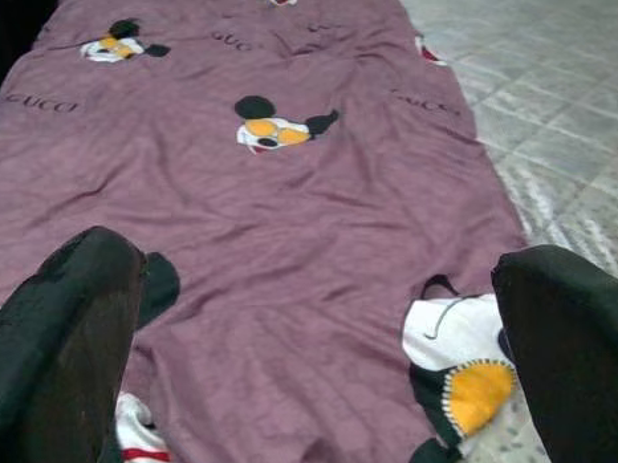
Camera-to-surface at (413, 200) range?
57.1 cm.
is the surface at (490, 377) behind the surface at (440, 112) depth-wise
Nope
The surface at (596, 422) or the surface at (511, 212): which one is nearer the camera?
The surface at (596, 422) is nearer the lens.
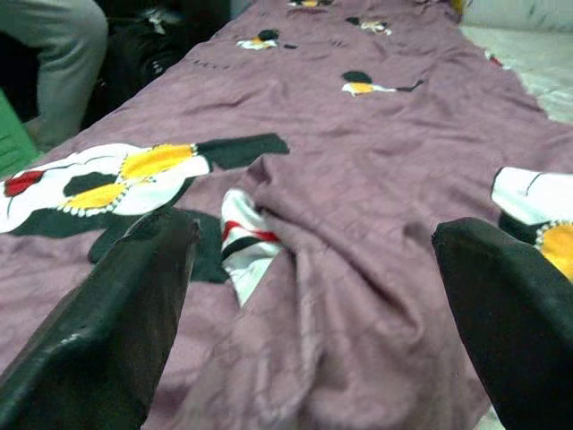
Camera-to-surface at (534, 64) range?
84.1 cm.
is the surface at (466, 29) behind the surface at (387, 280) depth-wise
Yep
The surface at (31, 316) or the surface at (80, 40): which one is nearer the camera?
The surface at (31, 316) is nearer the lens.
